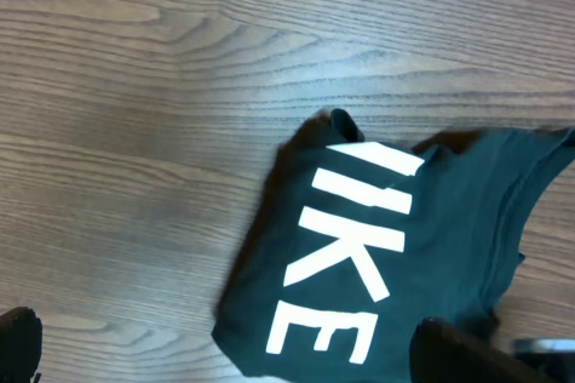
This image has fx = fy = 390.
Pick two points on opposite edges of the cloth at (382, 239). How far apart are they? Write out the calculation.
Physical span ≈ 23.4 cm
Opposite edges: (265, 195), (506, 287)
Span in pixels = √((506 - 265)² + (287 - 195)²) = 258 px
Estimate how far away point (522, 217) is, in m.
0.335
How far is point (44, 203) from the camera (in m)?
0.349
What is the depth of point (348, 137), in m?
0.328
